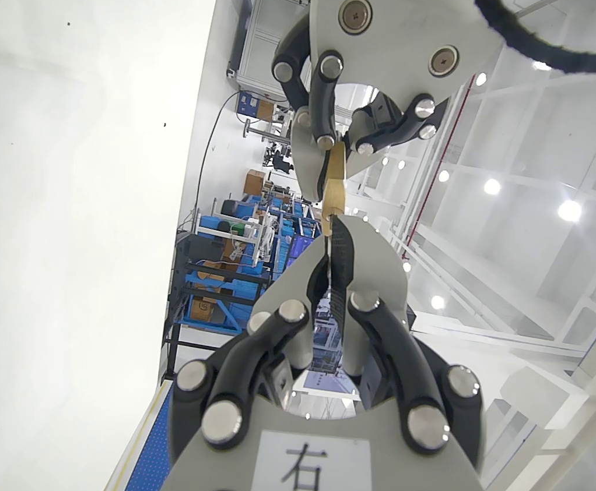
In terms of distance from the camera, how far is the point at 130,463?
2606 millimetres

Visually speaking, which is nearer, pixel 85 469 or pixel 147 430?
pixel 85 469

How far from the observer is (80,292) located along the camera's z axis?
27.3 centimetres

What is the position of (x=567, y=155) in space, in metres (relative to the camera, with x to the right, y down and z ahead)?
(3.915, -1.308, 3.579)

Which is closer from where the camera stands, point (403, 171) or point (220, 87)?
point (220, 87)

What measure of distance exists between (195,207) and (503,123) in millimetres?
5416

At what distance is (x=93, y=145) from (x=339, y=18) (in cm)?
23.5

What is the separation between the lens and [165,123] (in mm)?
346

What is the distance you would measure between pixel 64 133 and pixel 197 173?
3035 millimetres

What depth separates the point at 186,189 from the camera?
280.2 cm

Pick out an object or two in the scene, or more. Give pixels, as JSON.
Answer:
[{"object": "key", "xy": [328, 222]}]

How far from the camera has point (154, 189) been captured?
37.1 cm

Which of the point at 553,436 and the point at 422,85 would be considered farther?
the point at 553,436

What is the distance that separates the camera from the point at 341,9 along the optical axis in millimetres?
89

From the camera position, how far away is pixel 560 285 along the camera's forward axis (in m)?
3.601

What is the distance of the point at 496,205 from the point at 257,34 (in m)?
4.532

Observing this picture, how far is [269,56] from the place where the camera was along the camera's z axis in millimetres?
3037

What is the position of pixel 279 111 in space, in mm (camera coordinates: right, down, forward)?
(-246, -2049, 4203)
